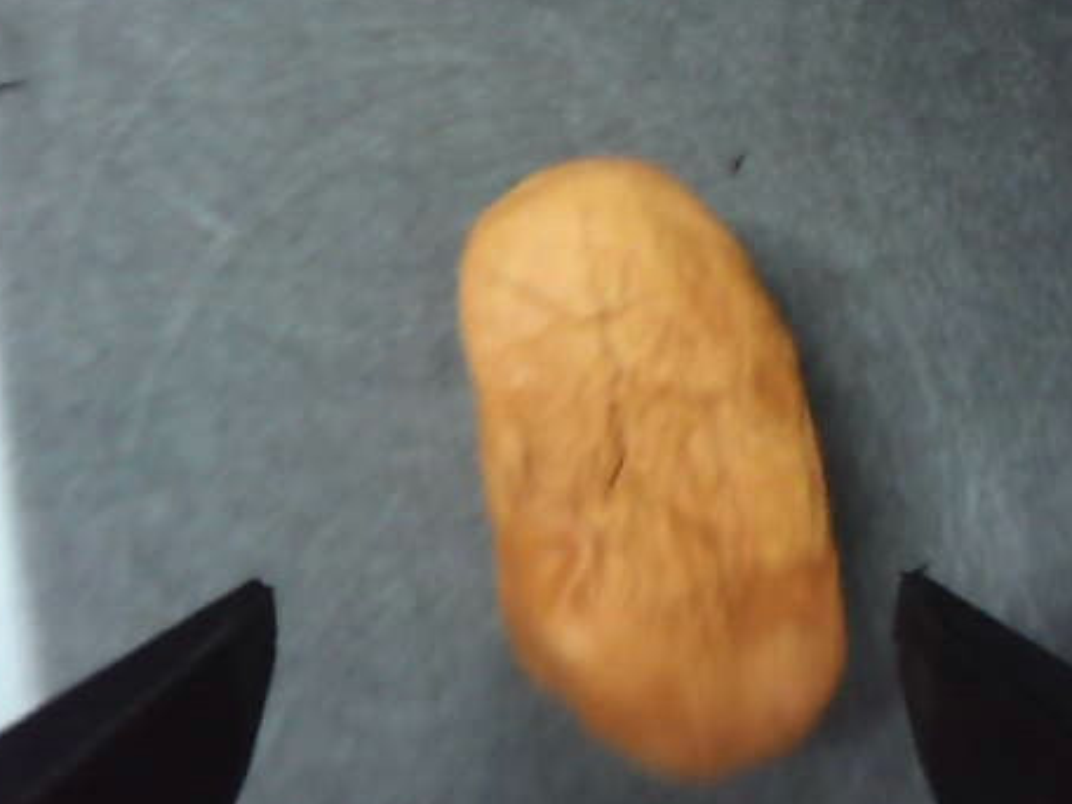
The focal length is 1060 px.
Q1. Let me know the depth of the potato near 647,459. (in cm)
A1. 14.6 centimeters

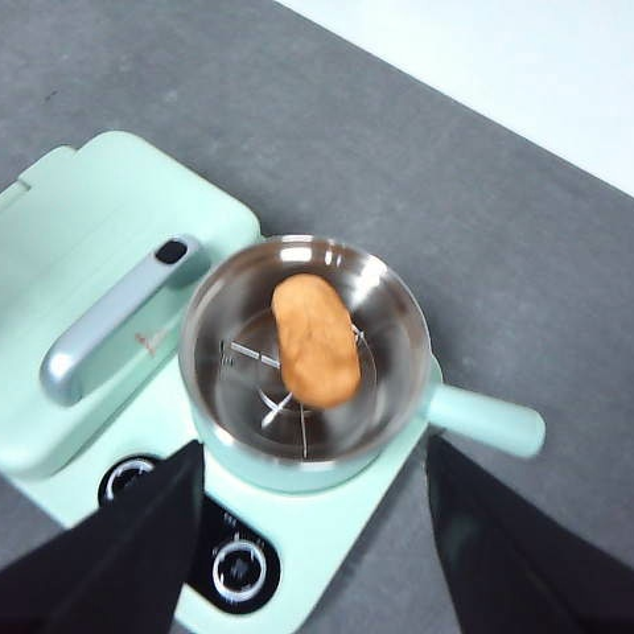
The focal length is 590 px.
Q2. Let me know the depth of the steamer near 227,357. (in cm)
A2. 40.6 centimeters

